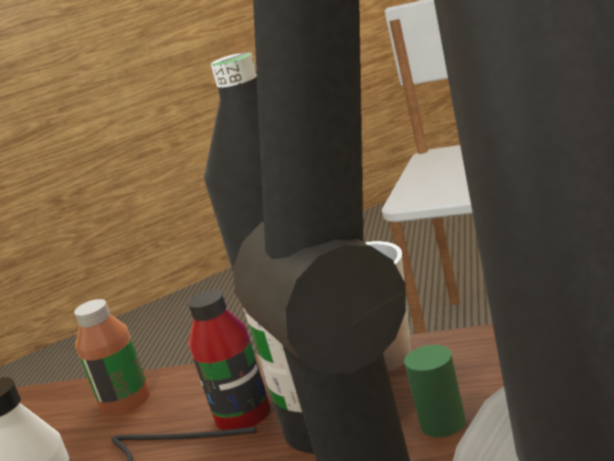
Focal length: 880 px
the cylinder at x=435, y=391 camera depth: 66 centimeters
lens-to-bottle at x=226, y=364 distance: 73 centimeters
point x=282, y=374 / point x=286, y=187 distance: 24 centimeters
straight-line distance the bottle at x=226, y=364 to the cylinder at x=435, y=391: 18 centimeters
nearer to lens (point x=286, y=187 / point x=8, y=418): point x=286, y=187
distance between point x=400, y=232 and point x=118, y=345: 130 centimeters
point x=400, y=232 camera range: 205 centimeters
